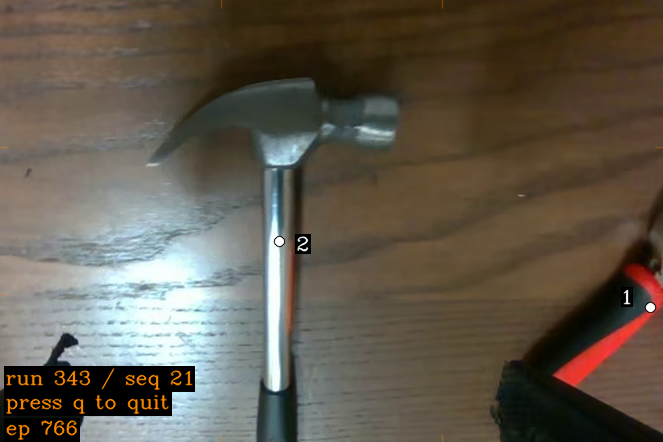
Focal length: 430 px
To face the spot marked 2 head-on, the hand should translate 0.2cm to the left and 1.4cm up.
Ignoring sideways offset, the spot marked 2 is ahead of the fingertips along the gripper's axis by 5.2cm.
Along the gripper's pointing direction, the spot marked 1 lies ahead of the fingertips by 4.4cm.
